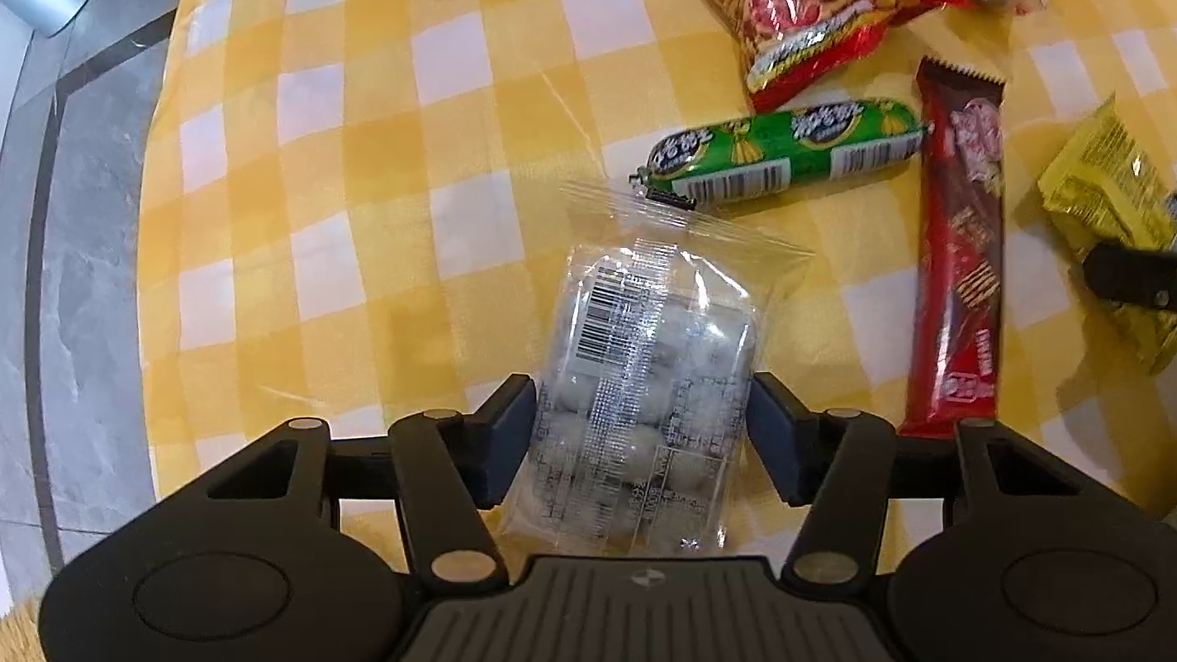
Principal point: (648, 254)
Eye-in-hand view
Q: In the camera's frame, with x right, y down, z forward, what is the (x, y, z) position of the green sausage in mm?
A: (33, -25, 169)
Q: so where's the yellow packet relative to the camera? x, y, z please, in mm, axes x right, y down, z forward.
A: (147, -17, 161)
